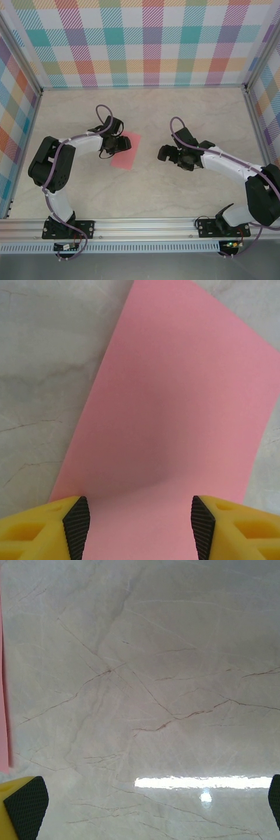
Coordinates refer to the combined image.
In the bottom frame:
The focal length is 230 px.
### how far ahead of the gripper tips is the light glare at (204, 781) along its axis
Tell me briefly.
The light glare at (204, 781): 4.3 cm.

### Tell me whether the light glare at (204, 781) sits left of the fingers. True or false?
False

